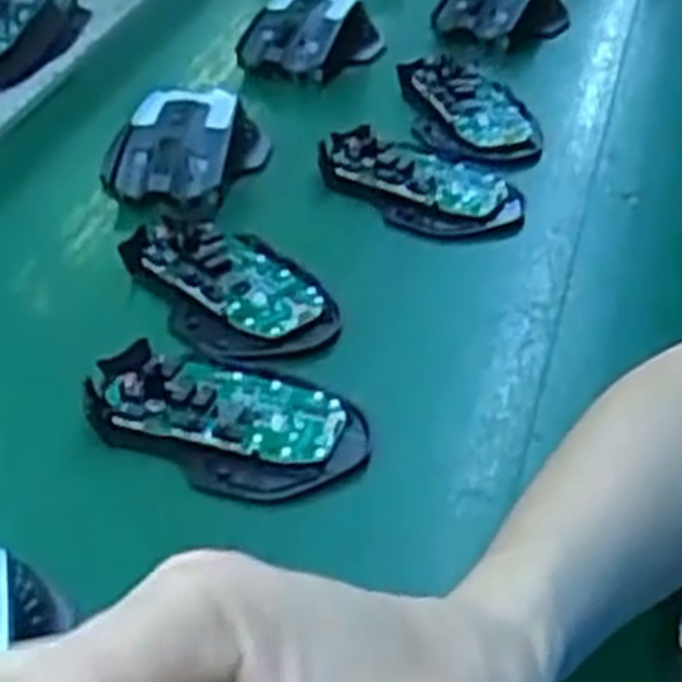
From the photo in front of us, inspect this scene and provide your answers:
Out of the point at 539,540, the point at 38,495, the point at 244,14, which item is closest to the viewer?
the point at 539,540

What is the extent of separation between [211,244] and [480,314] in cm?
13.4

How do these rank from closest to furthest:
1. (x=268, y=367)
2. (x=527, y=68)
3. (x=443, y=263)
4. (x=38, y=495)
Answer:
1. (x=38, y=495)
2. (x=268, y=367)
3. (x=443, y=263)
4. (x=527, y=68)

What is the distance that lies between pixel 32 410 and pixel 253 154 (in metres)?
0.228

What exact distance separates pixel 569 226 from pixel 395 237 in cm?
9.4

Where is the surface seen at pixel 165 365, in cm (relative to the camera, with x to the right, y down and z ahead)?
(-7.2, 1.1, 50.3)

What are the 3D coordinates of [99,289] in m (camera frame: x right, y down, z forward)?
(-0.113, -0.024, 0.576)

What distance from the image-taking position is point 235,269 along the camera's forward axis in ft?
1.876

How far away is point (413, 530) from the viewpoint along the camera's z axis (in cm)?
49.9

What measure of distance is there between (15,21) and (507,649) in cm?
63.5

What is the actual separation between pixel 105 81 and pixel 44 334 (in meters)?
0.270

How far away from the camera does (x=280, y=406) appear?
1.630 feet

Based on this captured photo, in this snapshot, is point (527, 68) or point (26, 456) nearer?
point (26, 456)

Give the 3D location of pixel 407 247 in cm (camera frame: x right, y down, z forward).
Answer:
(3.5, -4.8, 61.9)

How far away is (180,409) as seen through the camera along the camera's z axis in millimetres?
489

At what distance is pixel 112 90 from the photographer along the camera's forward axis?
0.768 meters

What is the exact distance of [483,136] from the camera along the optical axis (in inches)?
27.53

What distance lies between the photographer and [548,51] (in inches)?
32.22

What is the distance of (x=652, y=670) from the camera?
1.352ft

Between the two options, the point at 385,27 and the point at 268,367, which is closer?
the point at 268,367

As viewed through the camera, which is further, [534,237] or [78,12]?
[78,12]

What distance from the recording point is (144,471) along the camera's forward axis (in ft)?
1.554

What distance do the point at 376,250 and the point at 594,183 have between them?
0.142 m
